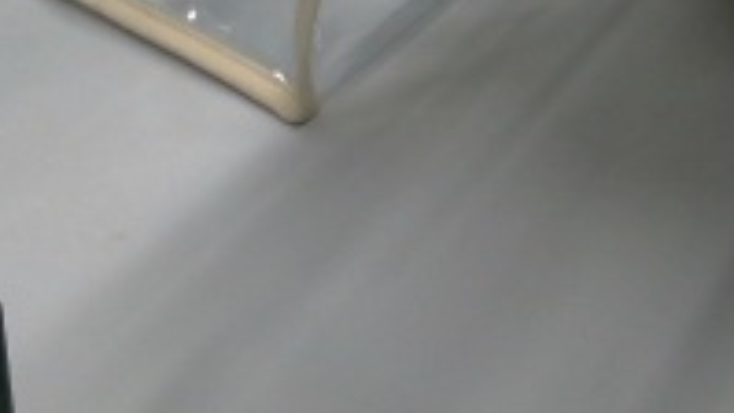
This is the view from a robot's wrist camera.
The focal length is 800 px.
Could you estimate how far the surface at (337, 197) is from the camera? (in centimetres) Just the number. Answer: 24.1
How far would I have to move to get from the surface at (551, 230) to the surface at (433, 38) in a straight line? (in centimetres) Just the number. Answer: 9.1
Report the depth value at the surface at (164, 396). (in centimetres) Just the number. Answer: 19.6
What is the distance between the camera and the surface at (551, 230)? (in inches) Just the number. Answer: 9.2
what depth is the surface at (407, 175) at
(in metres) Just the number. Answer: 0.247
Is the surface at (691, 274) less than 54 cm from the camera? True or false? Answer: True.
